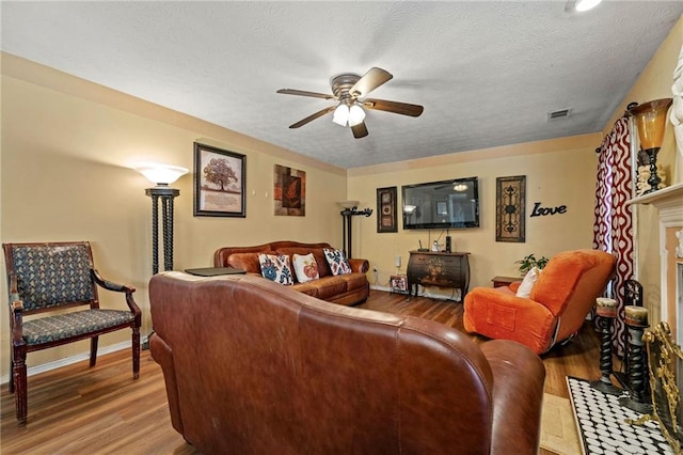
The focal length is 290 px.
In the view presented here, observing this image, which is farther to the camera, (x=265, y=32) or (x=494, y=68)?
(x=494, y=68)

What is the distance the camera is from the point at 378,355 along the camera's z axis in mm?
663

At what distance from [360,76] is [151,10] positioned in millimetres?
1394

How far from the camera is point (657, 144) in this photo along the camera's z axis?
175 cm

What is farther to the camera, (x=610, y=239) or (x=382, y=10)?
(x=610, y=239)

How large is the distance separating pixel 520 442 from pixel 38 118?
11.2ft

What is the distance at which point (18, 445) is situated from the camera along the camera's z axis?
1471 millimetres

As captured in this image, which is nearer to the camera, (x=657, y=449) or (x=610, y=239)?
(x=657, y=449)

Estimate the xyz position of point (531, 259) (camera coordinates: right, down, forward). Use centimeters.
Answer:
(261, 43, 391)

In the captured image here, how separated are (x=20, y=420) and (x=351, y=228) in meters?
4.62

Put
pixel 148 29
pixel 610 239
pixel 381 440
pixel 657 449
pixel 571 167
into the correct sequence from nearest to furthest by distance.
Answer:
pixel 381 440
pixel 657 449
pixel 148 29
pixel 610 239
pixel 571 167

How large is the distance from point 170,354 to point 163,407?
32.3 inches

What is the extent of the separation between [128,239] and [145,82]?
1419 mm

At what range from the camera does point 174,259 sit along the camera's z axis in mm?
3059

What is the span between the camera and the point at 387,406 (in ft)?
2.19

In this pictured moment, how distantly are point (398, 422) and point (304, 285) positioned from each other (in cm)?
287

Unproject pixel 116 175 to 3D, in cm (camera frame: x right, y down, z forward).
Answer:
(-207, -48, 263)

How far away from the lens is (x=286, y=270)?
3598 mm

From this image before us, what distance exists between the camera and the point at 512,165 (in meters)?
4.14

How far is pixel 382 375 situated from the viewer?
663 millimetres

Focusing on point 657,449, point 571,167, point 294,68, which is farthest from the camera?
point 571,167

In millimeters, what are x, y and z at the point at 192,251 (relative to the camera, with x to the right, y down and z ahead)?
(-1688, 272, 3238)

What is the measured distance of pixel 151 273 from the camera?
2.86m
